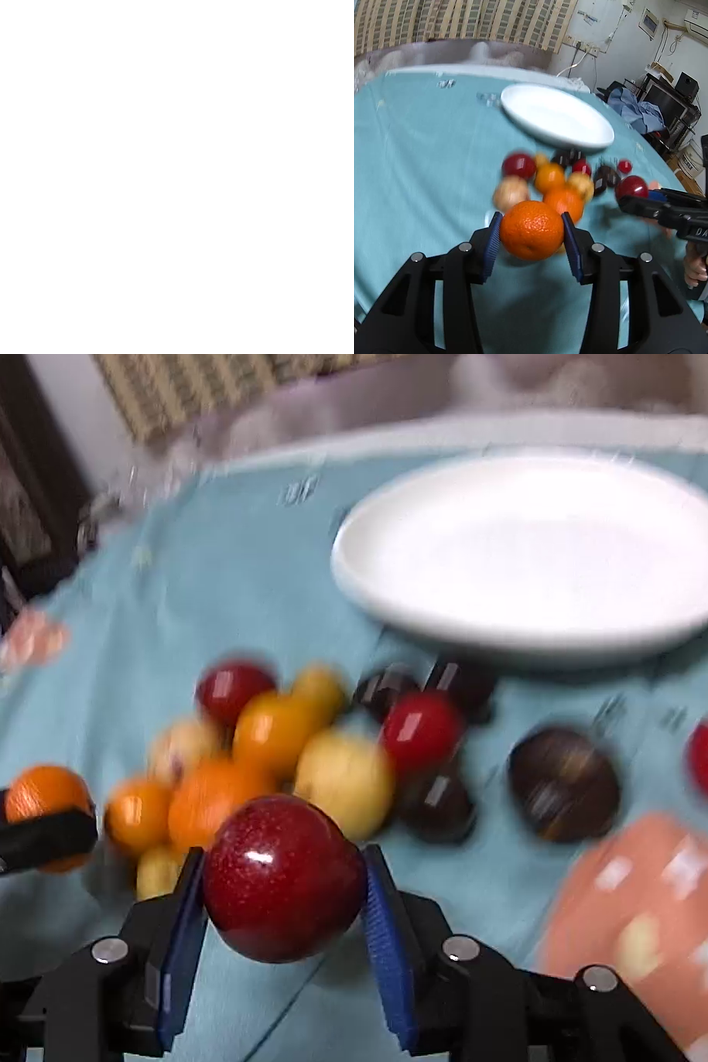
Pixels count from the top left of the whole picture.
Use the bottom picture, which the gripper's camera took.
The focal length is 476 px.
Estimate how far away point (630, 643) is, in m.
0.151
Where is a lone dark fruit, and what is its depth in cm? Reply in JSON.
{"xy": [564, 783], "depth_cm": 13.7}
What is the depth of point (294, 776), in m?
0.192
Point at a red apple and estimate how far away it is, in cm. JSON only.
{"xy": [284, 879], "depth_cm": 9.8}
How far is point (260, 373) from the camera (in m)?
0.855
